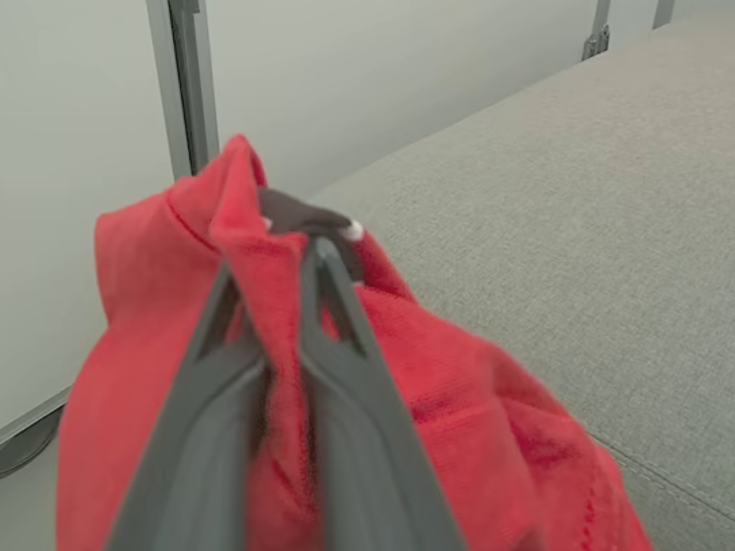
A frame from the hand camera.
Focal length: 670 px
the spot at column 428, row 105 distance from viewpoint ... 1.111m.
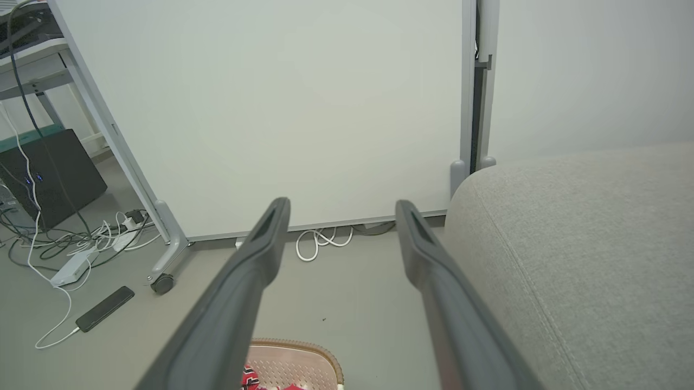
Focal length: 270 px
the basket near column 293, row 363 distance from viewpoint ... 0.454m.
